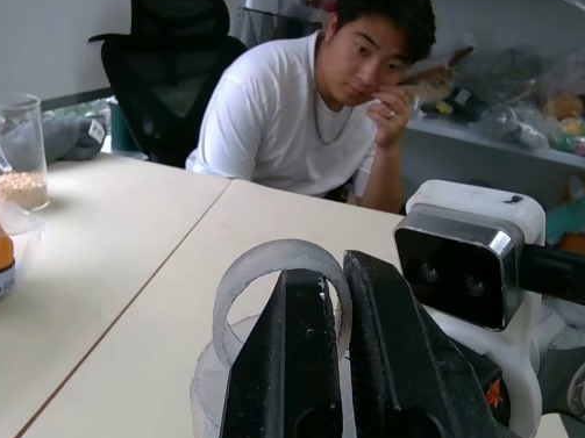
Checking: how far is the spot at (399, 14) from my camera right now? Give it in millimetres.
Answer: 816 millimetres.
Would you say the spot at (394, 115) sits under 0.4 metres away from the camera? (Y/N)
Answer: N.
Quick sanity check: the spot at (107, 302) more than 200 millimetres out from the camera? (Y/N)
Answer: Y.
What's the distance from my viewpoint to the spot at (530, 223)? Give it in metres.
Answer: 0.146 metres.
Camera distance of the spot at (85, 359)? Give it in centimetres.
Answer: 34.3 centimetres.
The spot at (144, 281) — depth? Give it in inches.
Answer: 17.4 inches.
